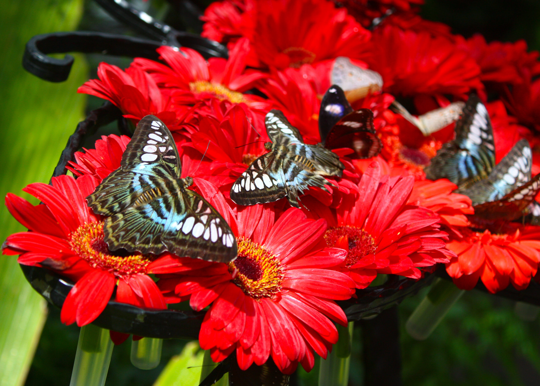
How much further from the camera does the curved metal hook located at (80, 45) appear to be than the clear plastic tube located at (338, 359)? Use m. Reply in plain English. About 0.080 m further away.
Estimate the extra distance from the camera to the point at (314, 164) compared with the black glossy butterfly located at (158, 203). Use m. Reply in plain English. Estimated 0.046 m.
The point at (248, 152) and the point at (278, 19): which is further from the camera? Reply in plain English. The point at (278, 19).
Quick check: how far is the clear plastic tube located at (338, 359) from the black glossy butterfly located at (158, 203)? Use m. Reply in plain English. About 0.140 m apart.
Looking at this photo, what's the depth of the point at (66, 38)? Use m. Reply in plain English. Approximately 0.410 m.
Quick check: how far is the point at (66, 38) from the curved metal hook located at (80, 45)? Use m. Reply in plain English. 0.013 m
